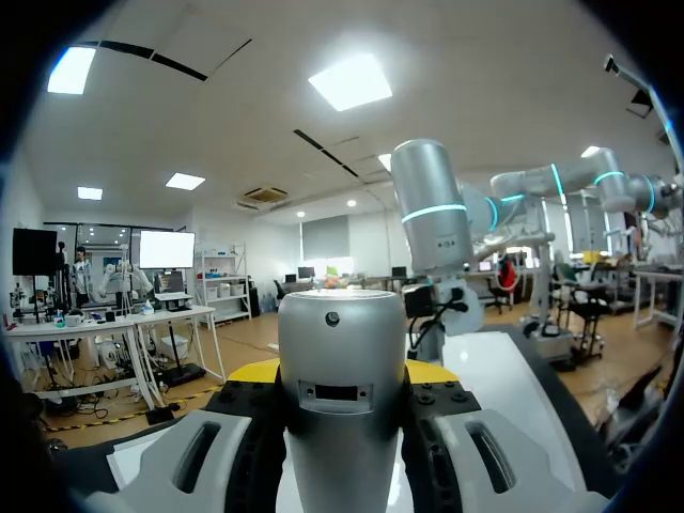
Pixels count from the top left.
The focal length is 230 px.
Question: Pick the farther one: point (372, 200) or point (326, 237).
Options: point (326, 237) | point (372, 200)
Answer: point (326, 237)

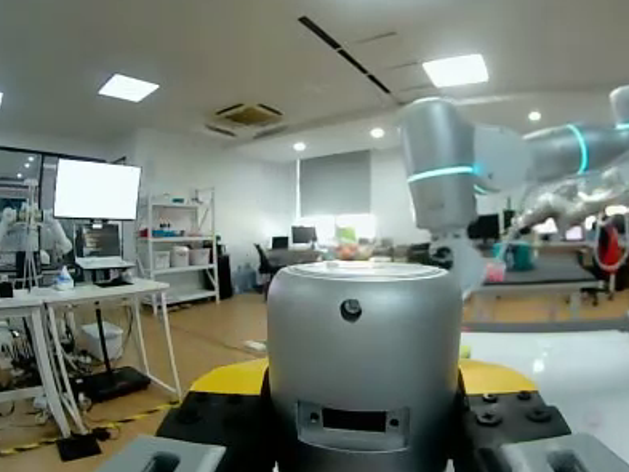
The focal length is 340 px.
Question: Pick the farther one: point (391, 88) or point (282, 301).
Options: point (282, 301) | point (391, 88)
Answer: point (391, 88)

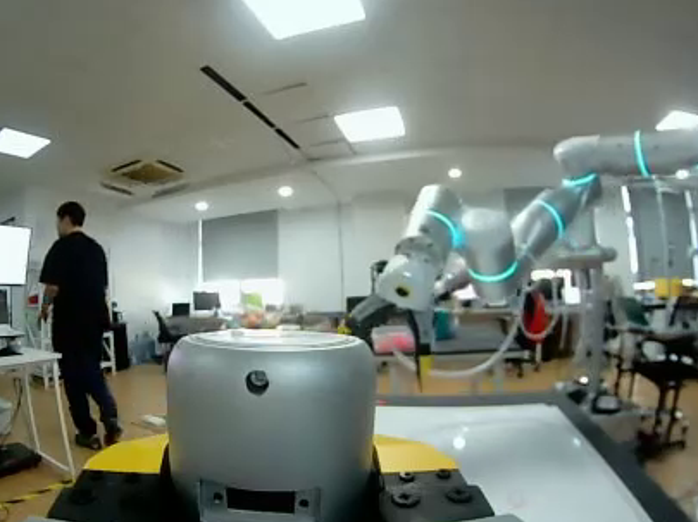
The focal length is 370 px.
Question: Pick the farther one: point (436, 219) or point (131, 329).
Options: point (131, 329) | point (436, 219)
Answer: point (131, 329)

